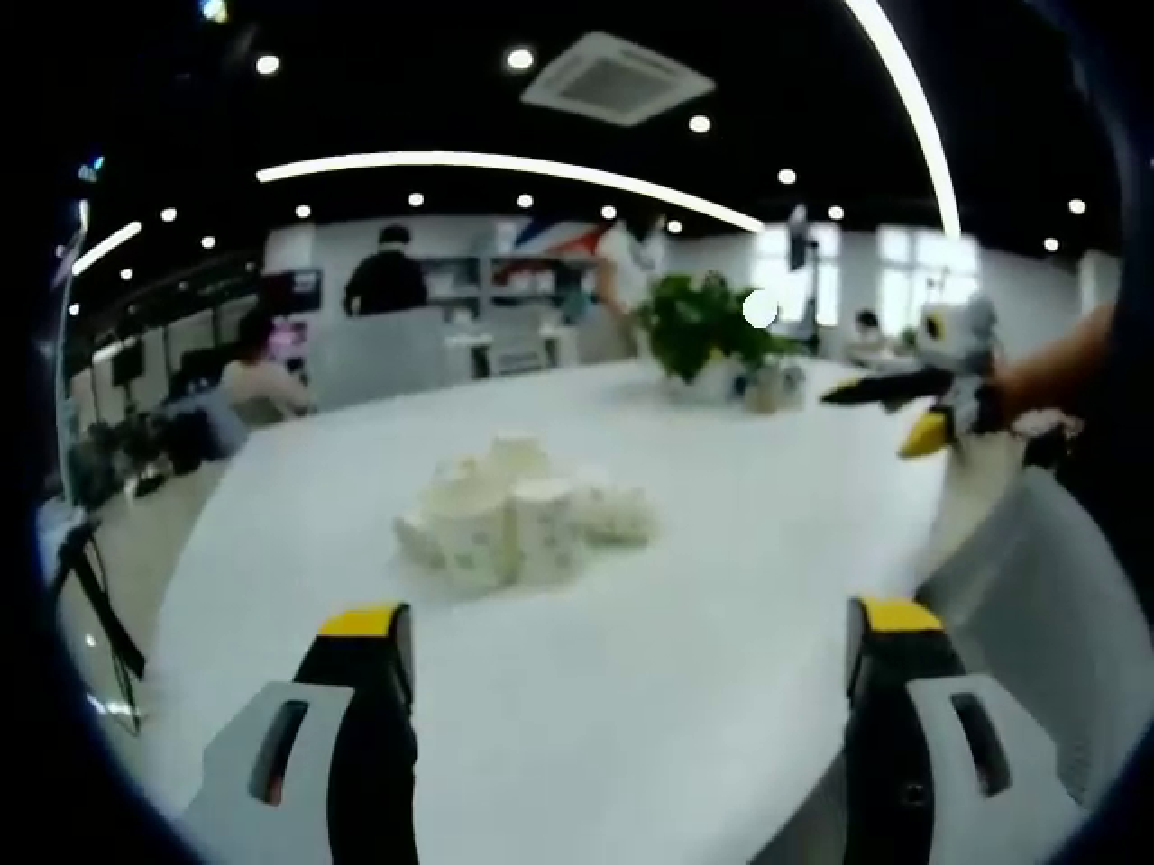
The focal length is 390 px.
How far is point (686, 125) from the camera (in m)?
2.84
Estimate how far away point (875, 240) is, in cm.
383.6
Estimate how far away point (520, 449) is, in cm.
41.5
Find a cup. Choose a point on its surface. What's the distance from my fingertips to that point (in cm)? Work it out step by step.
Where the fingertips would meet: at (607, 591), depth ≈ 12.4 cm
Cup: at (543, 500), depth ≈ 28.3 cm
Forward = object depth − fingertip depth = 28.3 − 12.4 = 15.9 cm
Right of the fingertips ≈ -5.1 cm
Down from the fingertips ≈ -0.8 cm
Total distance = √(forward² + right² + down²) = √(15.9² + (-5.1)² + (-0.8)²) = 16.7 cm
